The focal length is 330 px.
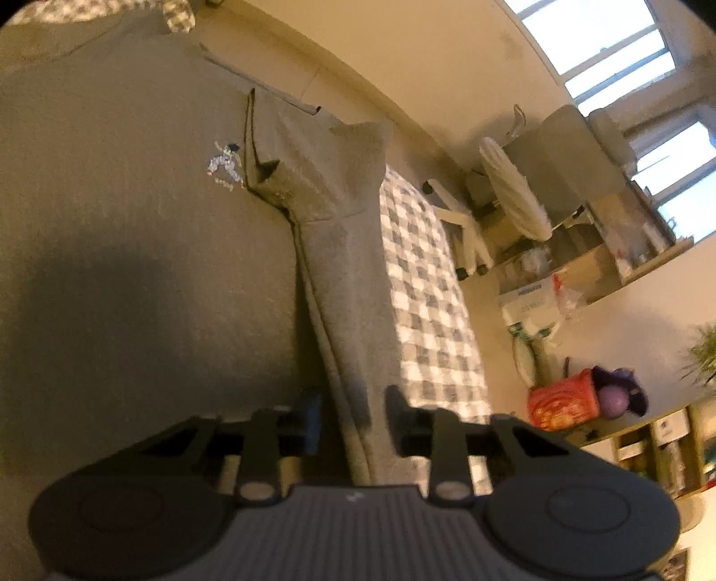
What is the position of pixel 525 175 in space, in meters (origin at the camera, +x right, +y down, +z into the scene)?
(0.773, -0.634, 1.264)

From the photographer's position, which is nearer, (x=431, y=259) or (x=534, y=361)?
(x=431, y=259)

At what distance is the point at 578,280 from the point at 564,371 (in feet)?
1.543

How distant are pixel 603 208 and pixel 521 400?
1.090 meters

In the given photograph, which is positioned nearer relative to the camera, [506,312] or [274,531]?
[274,531]

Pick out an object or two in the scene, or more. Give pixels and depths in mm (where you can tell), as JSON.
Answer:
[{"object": "checked bedsheet", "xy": [425, 286]}, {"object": "white chair", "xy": [505, 196], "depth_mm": 1107}, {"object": "red bag", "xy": [564, 402], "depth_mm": 1212}, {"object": "grey T-shirt", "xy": [148, 188]}]

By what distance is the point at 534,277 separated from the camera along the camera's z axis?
5.076ft

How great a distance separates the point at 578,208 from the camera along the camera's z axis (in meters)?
1.205

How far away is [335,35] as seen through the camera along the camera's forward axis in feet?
4.289

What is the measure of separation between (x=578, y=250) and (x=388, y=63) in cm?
140.7

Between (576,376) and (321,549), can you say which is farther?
(576,376)

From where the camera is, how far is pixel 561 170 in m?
1.178

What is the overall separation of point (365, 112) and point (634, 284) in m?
1.615

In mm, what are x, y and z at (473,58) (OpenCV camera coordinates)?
(666, -1419, 1350)

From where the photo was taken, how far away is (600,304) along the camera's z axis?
1.370 m

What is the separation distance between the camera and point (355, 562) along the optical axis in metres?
0.041

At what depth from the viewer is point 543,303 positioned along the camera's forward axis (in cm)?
140.1

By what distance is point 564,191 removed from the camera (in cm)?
119.9
